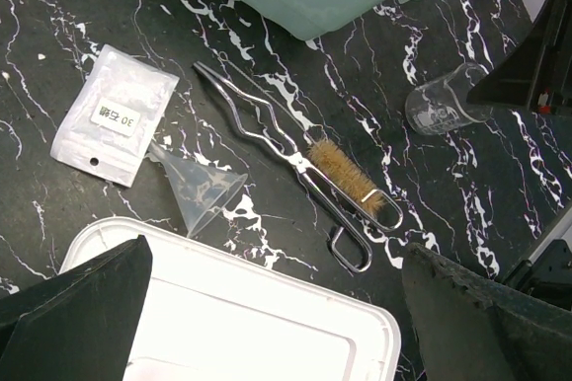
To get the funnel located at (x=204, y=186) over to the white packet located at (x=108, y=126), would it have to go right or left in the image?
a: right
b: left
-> b
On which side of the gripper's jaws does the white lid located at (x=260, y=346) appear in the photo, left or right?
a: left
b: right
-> a
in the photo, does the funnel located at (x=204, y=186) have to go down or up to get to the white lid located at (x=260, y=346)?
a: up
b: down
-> b
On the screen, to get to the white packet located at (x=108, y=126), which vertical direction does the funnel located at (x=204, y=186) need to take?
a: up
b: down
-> a
